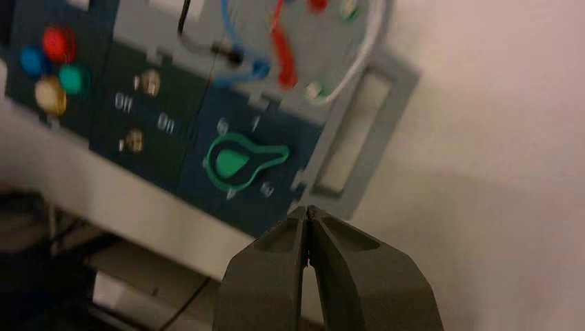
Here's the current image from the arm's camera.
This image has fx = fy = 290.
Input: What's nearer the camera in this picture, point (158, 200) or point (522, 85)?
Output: point (522, 85)
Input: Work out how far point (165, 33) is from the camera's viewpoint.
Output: 239 mm
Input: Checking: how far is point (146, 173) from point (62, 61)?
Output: 129 mm
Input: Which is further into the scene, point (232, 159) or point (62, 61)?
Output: point (62, 61)
